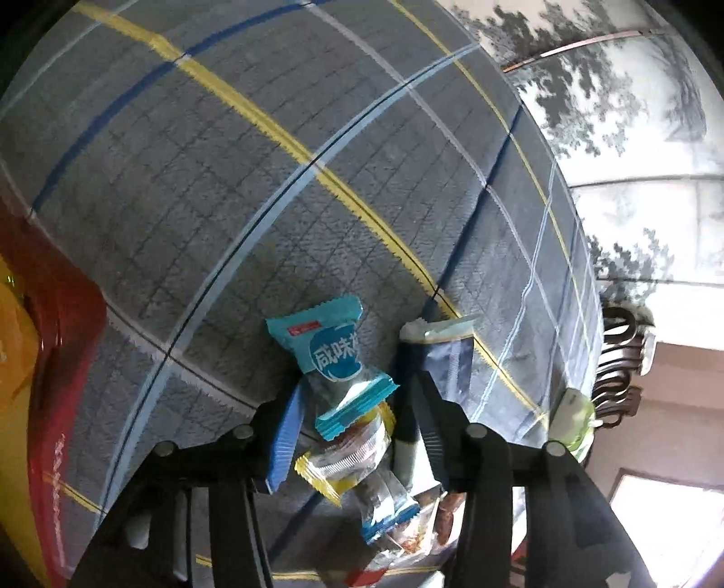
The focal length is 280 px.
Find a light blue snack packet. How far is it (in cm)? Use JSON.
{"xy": [320, 335], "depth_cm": 11.8}
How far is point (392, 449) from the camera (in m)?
0.152
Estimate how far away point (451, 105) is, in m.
0.176
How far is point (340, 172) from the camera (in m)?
0.131
